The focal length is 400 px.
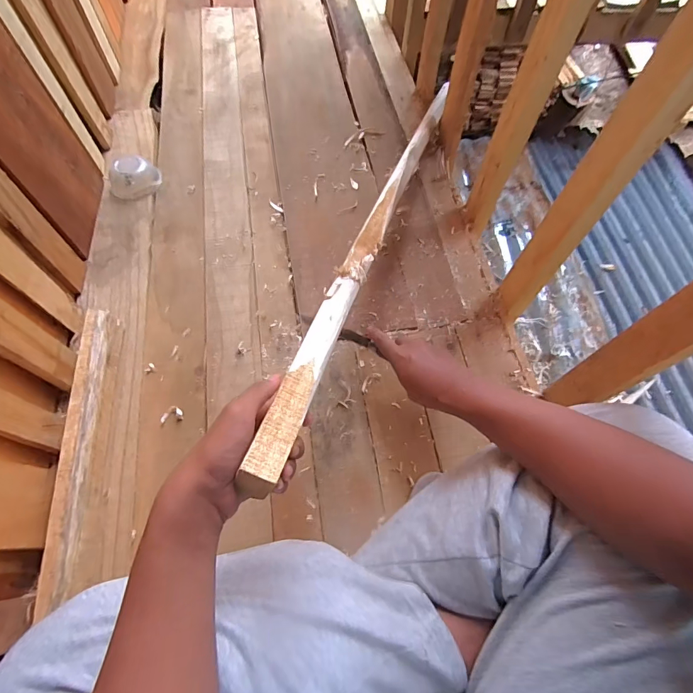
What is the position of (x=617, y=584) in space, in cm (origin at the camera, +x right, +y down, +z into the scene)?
(22.3, 19.6, 32.6)

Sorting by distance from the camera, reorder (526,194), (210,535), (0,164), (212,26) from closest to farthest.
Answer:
(210,535) < (0,164) < (212,26) < (526,194)

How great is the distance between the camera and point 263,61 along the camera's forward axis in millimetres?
994

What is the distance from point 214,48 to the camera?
3.320ft

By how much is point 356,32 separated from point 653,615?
1322mm

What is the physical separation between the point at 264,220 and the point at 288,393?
50.8 cm

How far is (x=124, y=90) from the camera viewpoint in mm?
939

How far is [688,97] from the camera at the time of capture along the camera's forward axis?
369mm

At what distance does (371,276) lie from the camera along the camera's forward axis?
708 millimetres

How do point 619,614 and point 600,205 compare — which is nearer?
point 619,614

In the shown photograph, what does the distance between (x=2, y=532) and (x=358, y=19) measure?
1.357 meters

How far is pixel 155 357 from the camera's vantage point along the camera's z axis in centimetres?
62.6

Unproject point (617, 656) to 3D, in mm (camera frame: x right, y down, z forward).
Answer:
(213, 243, 311)

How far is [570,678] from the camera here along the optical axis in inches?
12.58

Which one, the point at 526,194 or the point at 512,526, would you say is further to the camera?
the point at 526,194

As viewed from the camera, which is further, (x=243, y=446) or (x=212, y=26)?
(x=212, y=26)

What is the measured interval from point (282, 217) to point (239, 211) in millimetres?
85

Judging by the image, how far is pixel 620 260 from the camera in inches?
52.94

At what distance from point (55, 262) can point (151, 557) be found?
545 millimetres

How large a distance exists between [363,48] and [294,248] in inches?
27.10

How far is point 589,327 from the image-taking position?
1196 millimetres

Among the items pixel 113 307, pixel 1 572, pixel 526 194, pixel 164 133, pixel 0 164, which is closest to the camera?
pixel 1 572

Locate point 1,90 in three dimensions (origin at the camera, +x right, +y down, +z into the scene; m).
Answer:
(-0.470, -0.349, 0.540)
